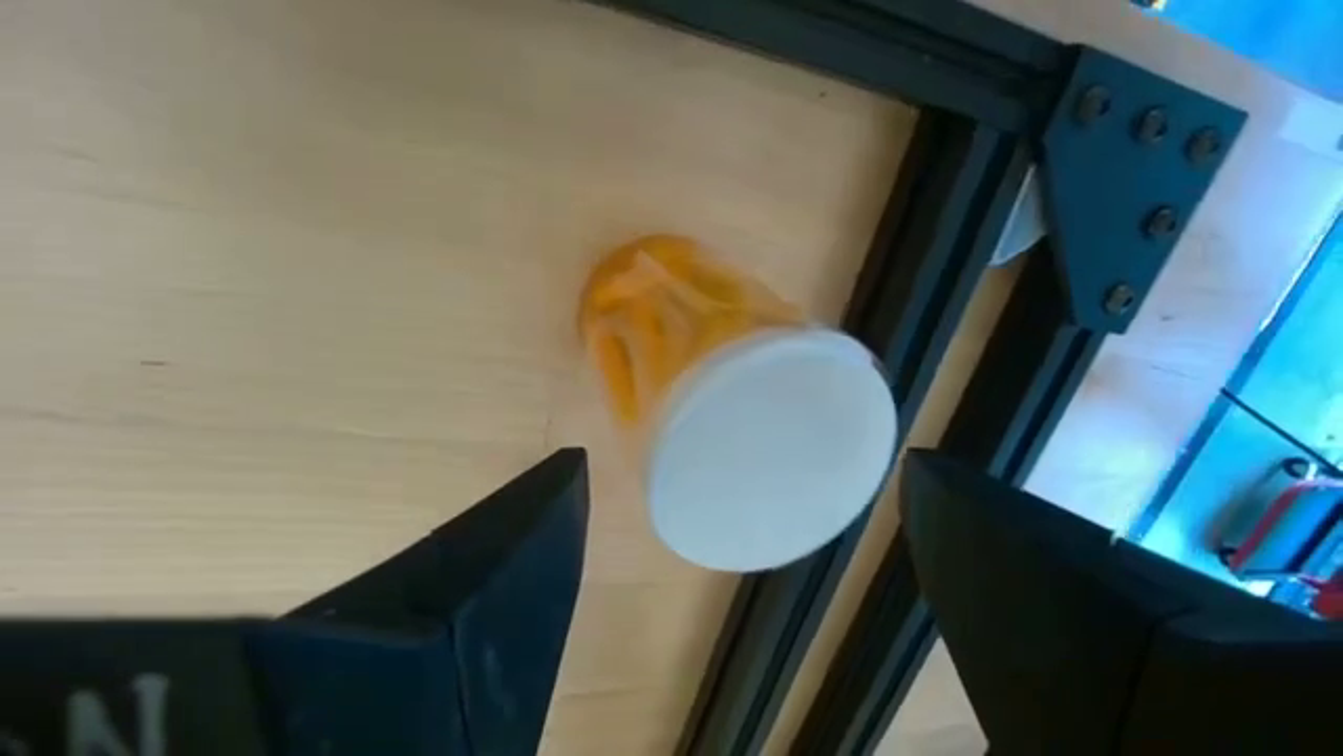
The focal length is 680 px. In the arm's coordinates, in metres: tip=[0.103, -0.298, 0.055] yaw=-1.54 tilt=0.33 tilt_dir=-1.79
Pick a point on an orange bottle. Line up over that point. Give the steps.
Orange bottle: pixel (722, 431)
Going straight down, the gripper lands at: (737, 488)
Error right in the image ≈ -0.004 m
Error up in the image ≈ 0.012 m
Image right, in the arm's axes = (cos(yaw), sin(yaw)) = (cos(-1.54), sin(-1.54)) = (0.031, -1.000)
Image up, in the arm's axes = (-sin(yaw), cos(yaw)) = (1.000, 0.031)
Move = error right × image right + error up × image up = -0.004 × (0.031, -1.000) + 0.012 × (1.000, 0.031) = (0.012, 0.004) m
Goal = tip + move = (0.103, -0.298) + (0.012, 0.004) = (0.115, -0.294) m
Length of the move = √(0.012² + 0.004²) = 0.013 m
Lined up already (within 0.02 m)? 0.013 < 0.02, so yes
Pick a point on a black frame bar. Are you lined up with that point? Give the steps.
Black frame bar: pixel (953, 271)
Going straight down, the gripper lands at: (737, 488)
Error right in the image ≈ 0.077 m
Error up in the image ≈ 0.016 m
Image right, in the arm's axes = (cos(yaw), sin(yaw)) = (cos(-1.54), sin(-1.54)) = (0.031, -1.000)
Image up, in the arm's axes = (-sin(yaw), cos(yaw)) = (1.000, 0.031)
Move = error right × image right + error up × image up = 0.077 × (0.031, -1.000) + 0.016 × (1.000, 0.031) = (0.018, -0.077) m
Goal = tip + move = (0.103, -0.298) + (0.018, -0.077) = (0.121, -0.375) m
Length of the move = √(0.018² + (-0.077)²) = 0.079 m
Lined up (within 0.02 m)? 0.079 ≥ 0.02, so no
